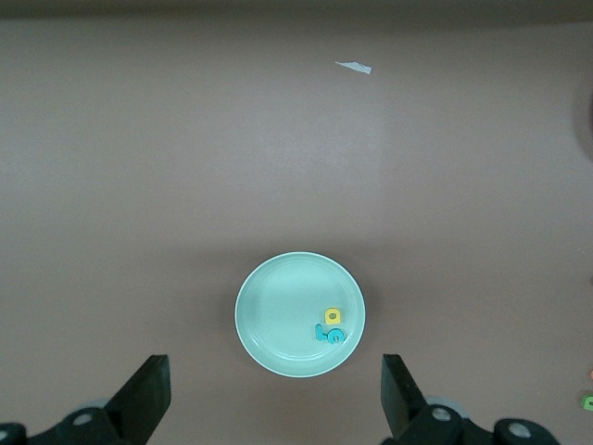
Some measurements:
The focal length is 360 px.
In this picture, how far from the camera is point (411, 372)? -> about 578 millimetres
how far between point (26, 413) and point (492, 108) -> about 884 millimetres
Point (170, 158) closer than 1000 millimetres to the lens? Write 1 for yes and 0 for no. -> 1
How far back from the lens is point (29, 273)? -> about 563 millimetres
Camera-to-point (492, 108) range? -> about 539 millimetres
Is point (159, 215) more than 200 millimetres from where the picture was taken? Write 1 for yes and 0 for no. -> 1
In three-dimensional space, how far apart are point (258, 41) and point (411, 372)? -> about 567 millimetres
